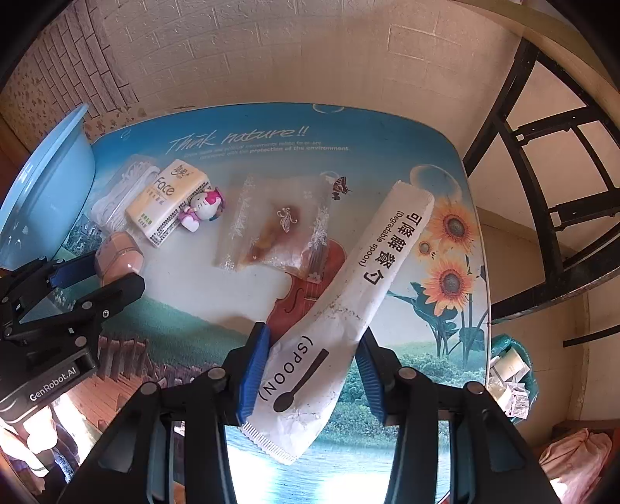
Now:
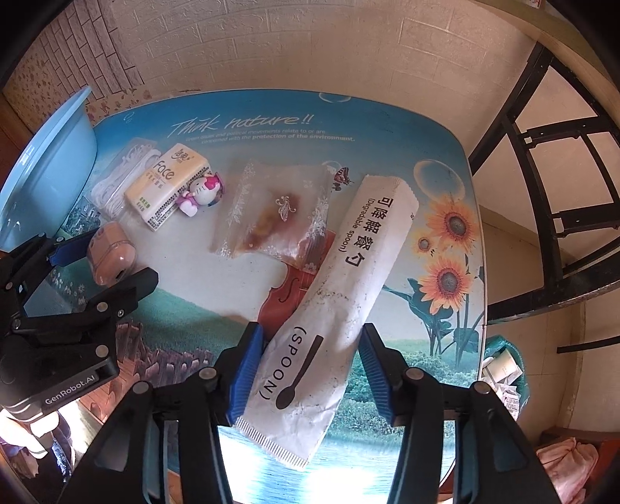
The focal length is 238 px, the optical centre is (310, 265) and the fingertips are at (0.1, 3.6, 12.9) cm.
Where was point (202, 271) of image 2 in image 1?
[207, 286]
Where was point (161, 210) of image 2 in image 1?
[162, 226]
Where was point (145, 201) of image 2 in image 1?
[146, 218]
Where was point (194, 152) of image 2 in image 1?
[193, 168]
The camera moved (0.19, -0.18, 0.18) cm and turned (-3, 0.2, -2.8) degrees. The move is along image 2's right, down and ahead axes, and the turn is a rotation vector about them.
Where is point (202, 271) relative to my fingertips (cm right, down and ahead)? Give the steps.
Same point in image 1: (207, 286)
Lens distortion: small
With the camera's turn undone = (207, 286) rotated by (3, -0.2, 2.8) degrees = (206, 268)
Parallax in x = 206 − 202 = 4 px, too small to triangulate
Depth by eye ≈ 15.1 cm
Right of the camera ≈ -7.4 cm
Down from the camera ≈ 0.5 cm
From the fingertips = (right, down, depth) − fingertips = (-7.4, 0.5, 15.1) − (0.1, 3.6, 12.9) = (-7.5, -3.1, 2.2) cm
Between the fingers? no
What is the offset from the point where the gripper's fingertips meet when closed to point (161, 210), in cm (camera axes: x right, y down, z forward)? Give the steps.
Same point in image 1: (162, 226)
Lens distortion: too large to triangulate
Depth by eye ≈ 15.2 cm
Right of the camera ≈ -11.4 cm
Down from the camera ≈ -4.2 cm
From the fingertips = (right, down, depth) − fingertips = (-11.4, -4.2, 15.2) − (0.1, 3.6, 12.9) = (-11.5, -7.8, 2.3) cm
Between the fingers? no
